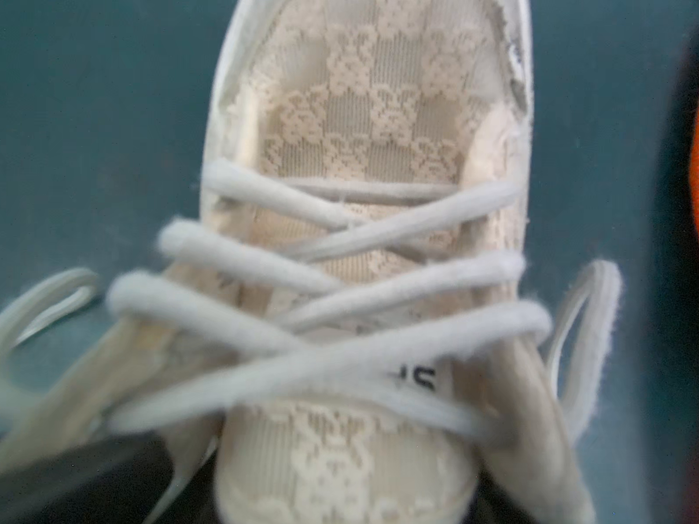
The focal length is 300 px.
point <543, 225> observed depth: 125 millimetres
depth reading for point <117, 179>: 122 millimetres
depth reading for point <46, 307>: 123 millimetres
